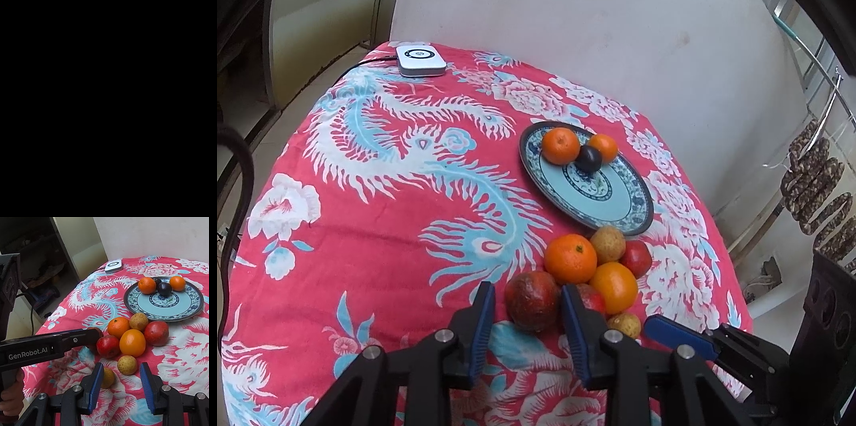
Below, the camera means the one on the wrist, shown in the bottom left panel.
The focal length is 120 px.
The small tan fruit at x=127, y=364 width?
23 mm

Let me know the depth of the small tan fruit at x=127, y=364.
Close to 126 mm.

